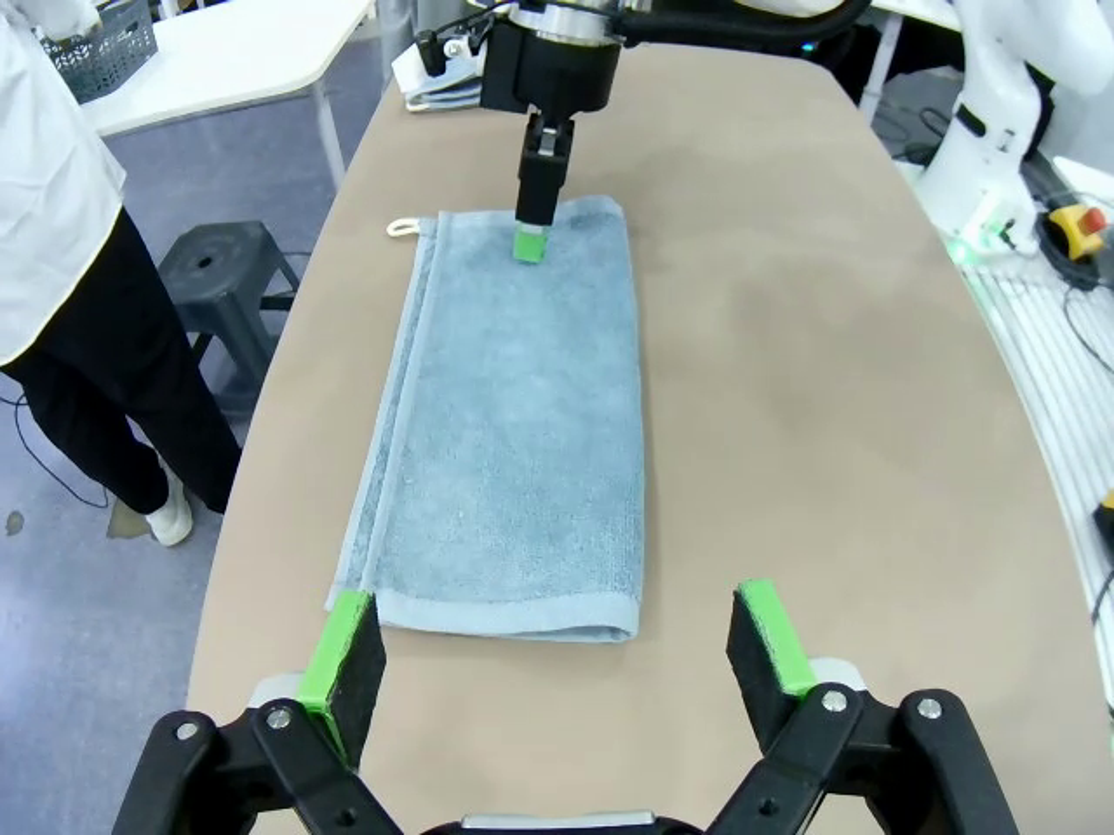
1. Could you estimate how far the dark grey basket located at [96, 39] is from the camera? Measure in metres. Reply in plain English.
The distance from the camera to the dark grey basket located at [96, 39] is 0.778 m.
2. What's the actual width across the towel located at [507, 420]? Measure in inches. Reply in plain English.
Edge to edge, the towel located at [507, 420] spans 6.9 in.
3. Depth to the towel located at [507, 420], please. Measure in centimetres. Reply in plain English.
From where the picture was taken, the towel located at [507, 420] is about 40.8 cm away.
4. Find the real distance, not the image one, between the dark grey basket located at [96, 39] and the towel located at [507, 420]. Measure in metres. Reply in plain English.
Measured in 3D, the distance from the dark grey basket located at [96, 39] to the towel located at [507, 420] is 1.150 m.
